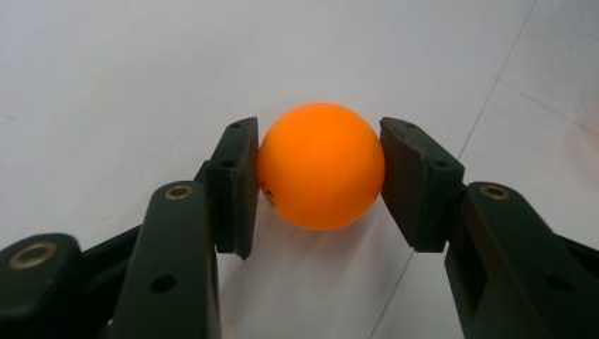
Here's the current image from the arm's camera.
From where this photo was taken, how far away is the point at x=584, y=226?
about 13 cm
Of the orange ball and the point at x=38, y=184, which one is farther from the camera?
the point at x=38, y=184
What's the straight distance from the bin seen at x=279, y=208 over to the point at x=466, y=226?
I don't see the bin anywhere in the frame.
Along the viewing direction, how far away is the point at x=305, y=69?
about 14 cm
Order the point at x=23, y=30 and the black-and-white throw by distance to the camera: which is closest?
I don't see any black-and-white throw in this image.
